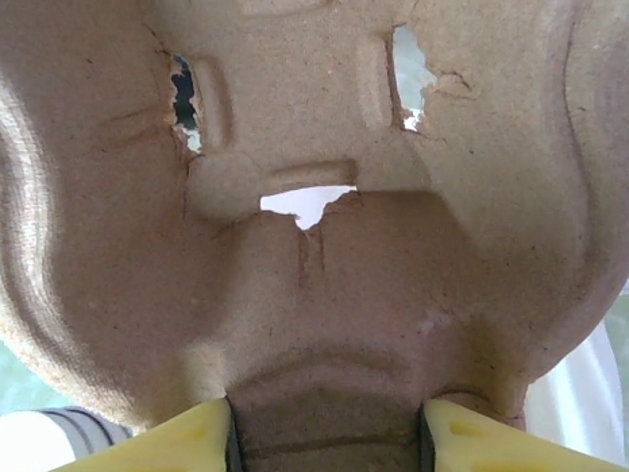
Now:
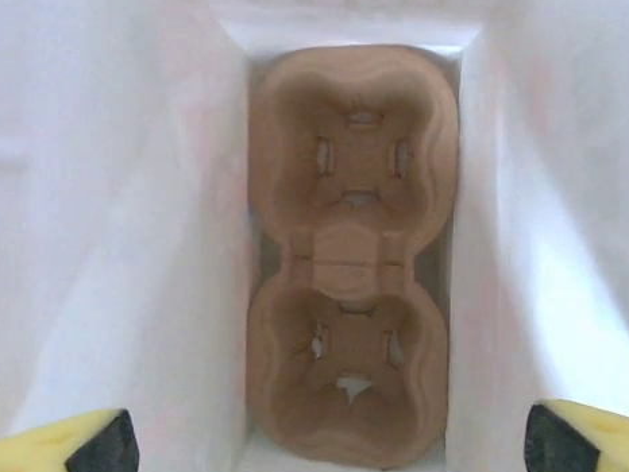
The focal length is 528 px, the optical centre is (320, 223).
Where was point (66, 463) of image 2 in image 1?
on the gripper
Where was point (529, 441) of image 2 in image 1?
on the gripper
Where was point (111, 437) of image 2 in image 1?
on the gripper
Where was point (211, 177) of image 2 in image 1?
hidden
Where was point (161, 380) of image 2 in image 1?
hidden
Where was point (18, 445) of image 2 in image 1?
on the gripper
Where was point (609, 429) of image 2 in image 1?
on the gripper
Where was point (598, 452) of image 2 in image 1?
on the gripper
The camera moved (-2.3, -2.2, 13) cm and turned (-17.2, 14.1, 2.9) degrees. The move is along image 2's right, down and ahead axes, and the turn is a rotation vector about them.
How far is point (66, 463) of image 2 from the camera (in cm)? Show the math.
Same point in image 1: it moves with the camera, so can't triangulate
Depth by eye ≈ 7.1 cm
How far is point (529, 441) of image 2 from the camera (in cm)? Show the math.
Same point in image 1: it moves with the camera, so can't triangulate
Depth by eye ≈ 9.3 cm
